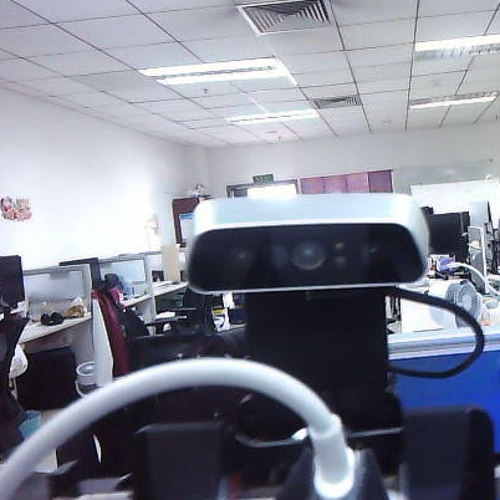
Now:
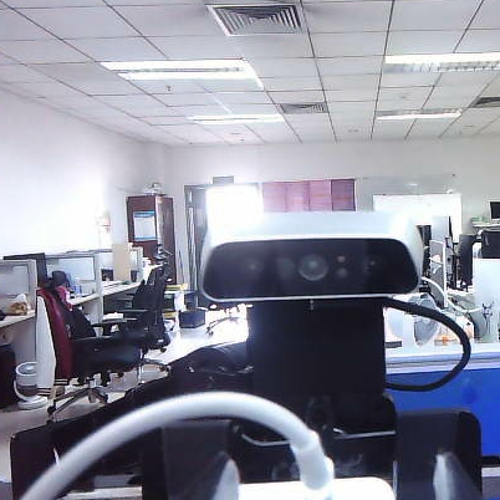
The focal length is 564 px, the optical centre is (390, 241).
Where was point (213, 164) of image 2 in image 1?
[253, 164]
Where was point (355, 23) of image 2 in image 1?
[383, 12]
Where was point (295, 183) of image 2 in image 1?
[333, 177]
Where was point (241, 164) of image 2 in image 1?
[280, 162]
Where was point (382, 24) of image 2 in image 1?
[410, 11]
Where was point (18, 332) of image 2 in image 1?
[76, 334]
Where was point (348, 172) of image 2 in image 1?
[385, 163]
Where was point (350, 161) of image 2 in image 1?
[386, 152]
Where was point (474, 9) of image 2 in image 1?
out of view
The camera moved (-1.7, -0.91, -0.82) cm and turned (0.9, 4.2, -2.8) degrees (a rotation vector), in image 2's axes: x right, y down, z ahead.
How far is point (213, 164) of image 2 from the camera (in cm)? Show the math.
Match in image 1: (253, 164)
Lens distortion: small
Corrected for the turn = (253, 164) rotated by (-0.9, -4.2, 2.8) degrees = (213, 164)
Shift in x = 213 - 213 = 0 px, too small to triangulate
Depth by eye: about 704.6 cm
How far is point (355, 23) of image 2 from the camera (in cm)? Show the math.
Match in image 1: (383, 12)
Lens distortion: small
Corrected for the turn = (383, 12) rotated by (-0.9, -4.2, 2.8) degrees = (353, 21)
Shift in x = 353 - 355 = -2 px, too small to triangulate
Depth by eye: about 390.2 cm
